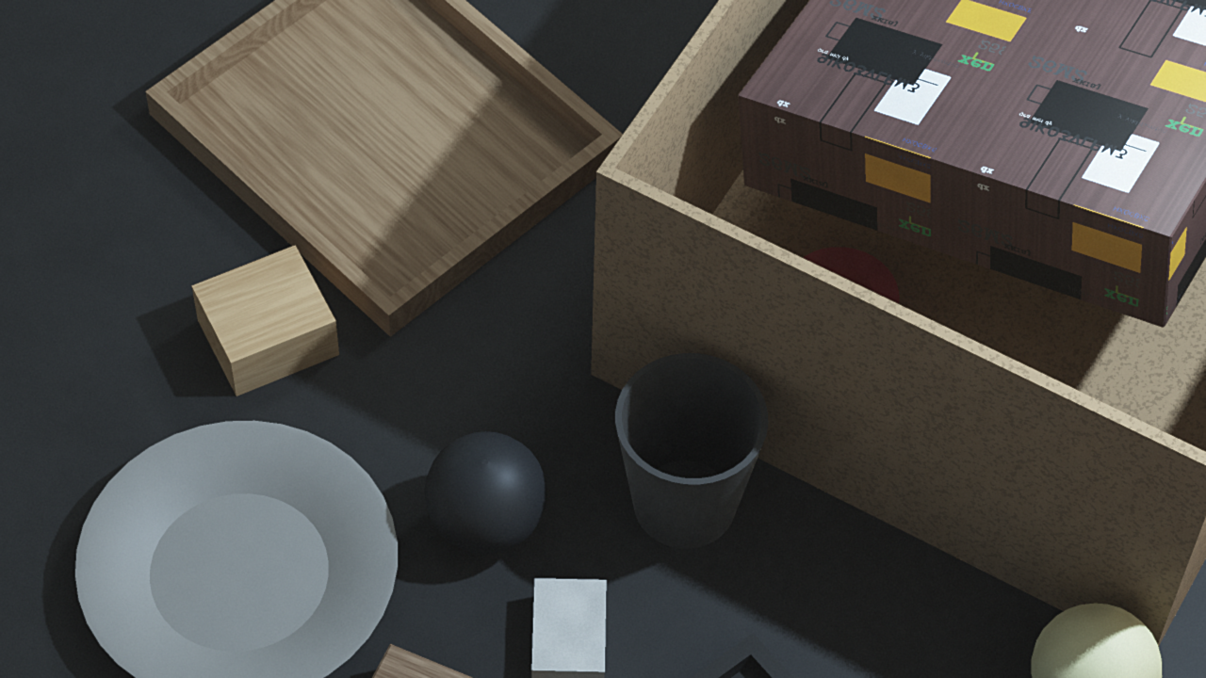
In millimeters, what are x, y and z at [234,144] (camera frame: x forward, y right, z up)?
(1567, -187, 99)

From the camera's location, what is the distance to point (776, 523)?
57.44 inches

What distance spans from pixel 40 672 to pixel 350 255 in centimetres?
26.4

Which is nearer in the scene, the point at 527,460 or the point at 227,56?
the point at 527,460

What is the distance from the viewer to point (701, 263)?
137.0 cm

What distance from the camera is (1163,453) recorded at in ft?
4.242

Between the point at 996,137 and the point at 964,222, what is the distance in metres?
0.042

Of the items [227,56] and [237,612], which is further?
[227,56]

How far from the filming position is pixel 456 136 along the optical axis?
1.573 m

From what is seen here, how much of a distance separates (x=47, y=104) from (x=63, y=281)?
0.109m

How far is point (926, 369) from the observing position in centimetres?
134.0

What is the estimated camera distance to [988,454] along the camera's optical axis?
1.366m

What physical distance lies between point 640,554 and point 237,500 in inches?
7.53

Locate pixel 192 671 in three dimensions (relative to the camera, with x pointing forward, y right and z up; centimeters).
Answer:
(139.9, -18.6, -15.1)

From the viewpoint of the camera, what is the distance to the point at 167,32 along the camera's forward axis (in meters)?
1.609

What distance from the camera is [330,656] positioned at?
140.1 cm

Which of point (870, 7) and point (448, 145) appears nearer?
point (870, 7)
